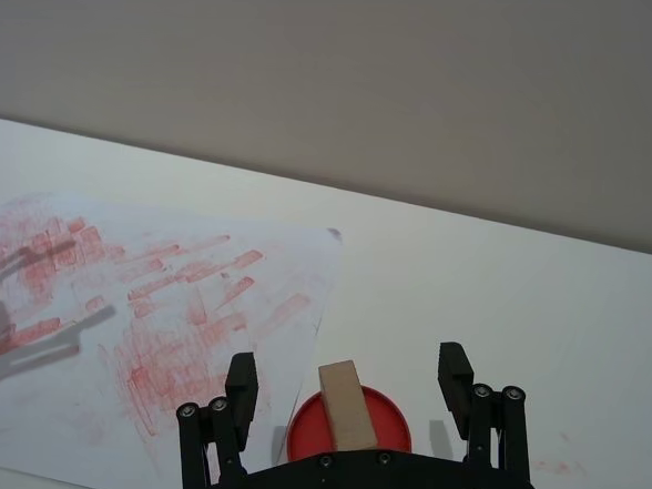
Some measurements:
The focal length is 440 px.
Measured point to point, point [556, 301] and the smooth white tabletop seen at [537, 304] are 1.3 centimeters apart.
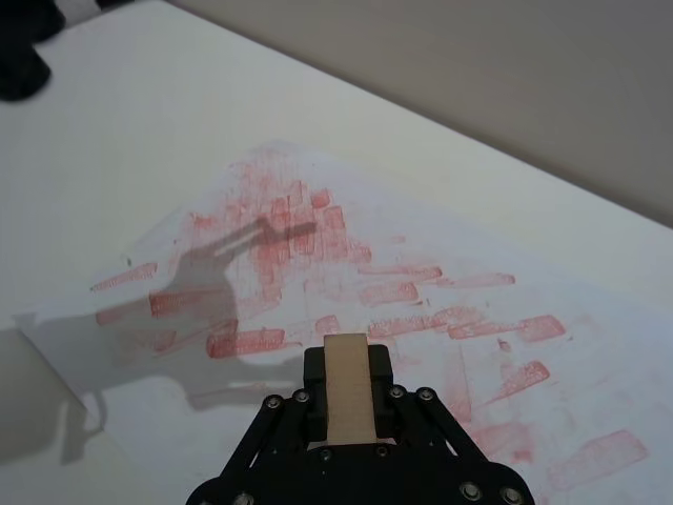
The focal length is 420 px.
Measured point to point, the stamp seen at [349, 385] and point [480, 168] are 17.2 centimeters apart.
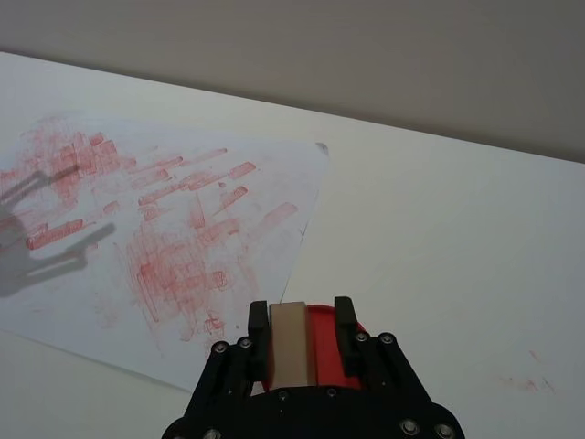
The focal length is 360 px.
Measured point to point, the paper seen at [175, 220] and point [478, 94] are 24.1 centimeters apart.
